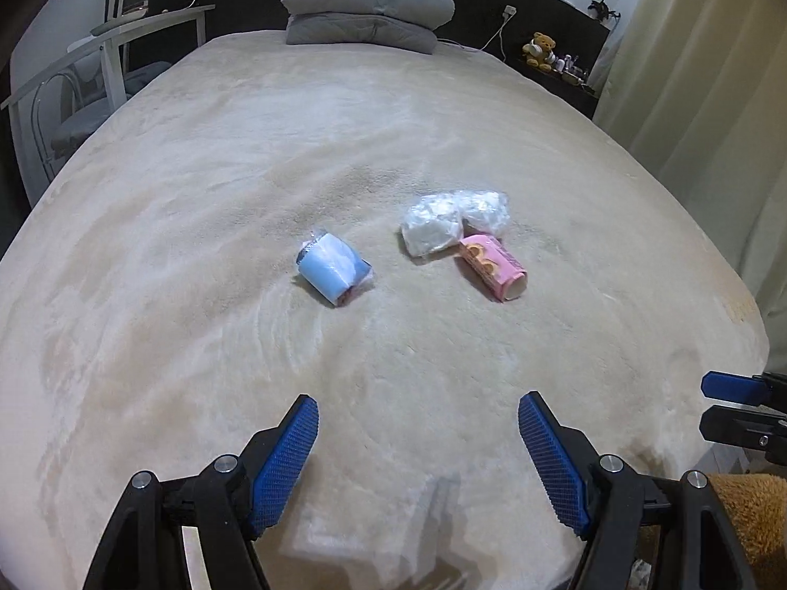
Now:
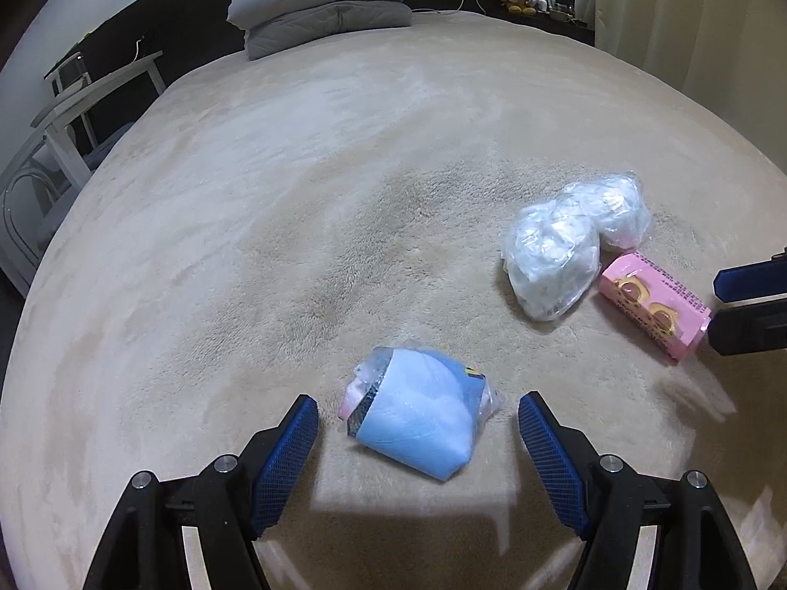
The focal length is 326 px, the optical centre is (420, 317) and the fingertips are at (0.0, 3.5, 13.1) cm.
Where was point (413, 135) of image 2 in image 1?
[382, 146]
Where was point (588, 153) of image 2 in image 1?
[494, 181]
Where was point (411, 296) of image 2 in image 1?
[347, 227]
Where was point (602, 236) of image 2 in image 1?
[464, 220]
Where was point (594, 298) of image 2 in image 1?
[456, 258]
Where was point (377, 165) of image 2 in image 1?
[352, 157]
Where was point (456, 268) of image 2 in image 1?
[376, 221]
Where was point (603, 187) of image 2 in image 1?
[474, 193]
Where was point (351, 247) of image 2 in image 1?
[324, 194]
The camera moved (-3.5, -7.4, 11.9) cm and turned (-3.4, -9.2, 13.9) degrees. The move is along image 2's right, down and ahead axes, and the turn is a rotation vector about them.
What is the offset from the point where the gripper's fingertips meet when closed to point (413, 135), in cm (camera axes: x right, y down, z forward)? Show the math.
Match in image 1: (382, 146)
Lens distortion: too large to triangulate
Depth by eye ≈ 22.4 cm
Right of the camera ≈ -0.5 cm
Down from the camera ≈ -14.0 cm
Offset = (right, down, depth) - fingertips = (-0.5, -14.0, 22.4) - (0.0, 3.5, 13.1) = (-0.5, -17.5, 9.3) cm
Would the fingertips close on that exact spot? no
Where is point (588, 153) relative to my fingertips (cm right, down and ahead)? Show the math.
Match in image 1: (494, 181)
Lens distortion: too large to triangulate
Depth by eye ≈ 22.5 cm
Right of the camera ≈ 14.3 cm
Down from the camera ≈ -13.9 cm
Offset = (right, down, depth) - fingertips = (14.3, -13.9, 22.5) - (0.0, 3.5, 13.1) = (14.3, -17.4, 9.4) cm
Would the fingertips close on that exact spot? no
